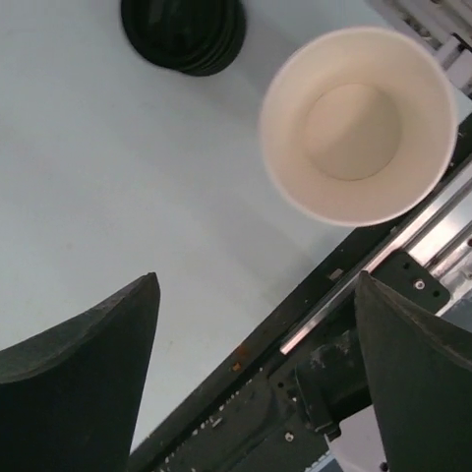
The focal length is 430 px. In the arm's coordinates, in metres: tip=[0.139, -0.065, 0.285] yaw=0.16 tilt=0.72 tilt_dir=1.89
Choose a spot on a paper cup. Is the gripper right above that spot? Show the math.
Paper cup: pixel (359, 105)
Where the gripper would land: (296, 203)
Gap right in the image ≈ 0.045 m
Gap up in the image ≈ 0.077 m
Image right, in the arm's axes = (cos(yaw), sin(yaw)) = (cos(0.16), sin(0.16)) = (0.987, 0.159)
Image up, in the arm's axes = (-sin(yaw), cos(yaw)) = (-0.159, 0.987)
Move = gap right · image right + gap up · image up = 0.045 · (0.987, 0.159) + 0.077 · (-0.159, 0.987) = (0.032, 0.083) m
Target = tip + move = (0.139, -0.065) + (0.032, 0.083) = (0.171, 0.018) m
Distance to move = √(0.032² + 0.083²) = 0.089 m
Lined up (within 0.02 m)? 0.089 ≥ 0.02, so no
